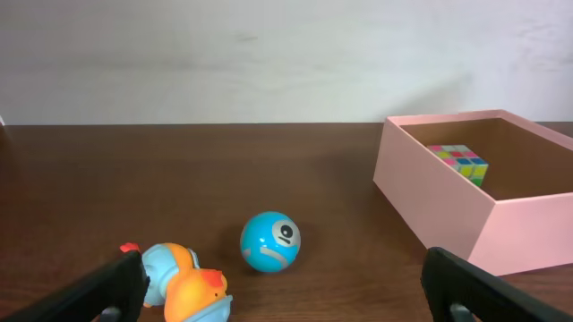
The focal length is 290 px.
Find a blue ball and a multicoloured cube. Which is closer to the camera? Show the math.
Blue ball: at (271, 233), depth ≈ 26.2 cm
Multicoloured cube: at (458, 156), depth ≈ 38.1 cm
Depths: 26.2 < 38.1
Answer: blue ball
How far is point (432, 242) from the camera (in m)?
0.31
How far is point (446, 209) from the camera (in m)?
0.28
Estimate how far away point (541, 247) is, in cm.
26.5
